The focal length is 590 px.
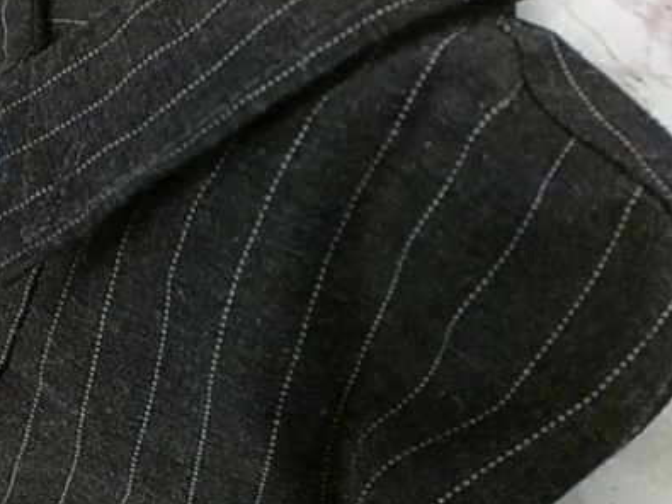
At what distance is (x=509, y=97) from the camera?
0.253ft

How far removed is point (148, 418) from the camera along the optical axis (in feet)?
0.308

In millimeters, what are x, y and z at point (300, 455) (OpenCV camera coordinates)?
(-6, 31, 87)

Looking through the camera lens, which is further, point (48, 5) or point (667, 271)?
point (48, 5)

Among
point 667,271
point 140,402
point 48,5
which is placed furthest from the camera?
point 48,5

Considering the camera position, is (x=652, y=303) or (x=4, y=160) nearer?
(x=652, y=303)

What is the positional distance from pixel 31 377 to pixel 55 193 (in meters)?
0.036

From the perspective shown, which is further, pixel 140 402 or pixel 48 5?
pixel 48 5

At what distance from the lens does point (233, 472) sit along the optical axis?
0.089 meters

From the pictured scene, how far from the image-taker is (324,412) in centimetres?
8.6

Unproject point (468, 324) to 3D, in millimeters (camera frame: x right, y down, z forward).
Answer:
(18, 10, 78)

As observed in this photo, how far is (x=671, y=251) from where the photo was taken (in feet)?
0.230

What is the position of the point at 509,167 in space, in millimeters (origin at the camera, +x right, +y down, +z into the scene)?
(24, -11, 77)

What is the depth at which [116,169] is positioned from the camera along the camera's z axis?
9.3 cm

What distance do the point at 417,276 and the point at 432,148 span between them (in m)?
0.018

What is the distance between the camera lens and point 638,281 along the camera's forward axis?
0.071m

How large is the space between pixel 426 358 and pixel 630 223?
3.4 centimetres

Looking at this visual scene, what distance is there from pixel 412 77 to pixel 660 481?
0.261 ft

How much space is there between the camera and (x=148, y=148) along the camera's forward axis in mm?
91

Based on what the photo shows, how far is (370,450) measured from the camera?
8.1cm

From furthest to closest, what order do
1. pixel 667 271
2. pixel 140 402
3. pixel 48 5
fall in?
pixel 48 5, pixel 140 402, pixel 667 271

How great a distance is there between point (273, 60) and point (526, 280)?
0.049 m
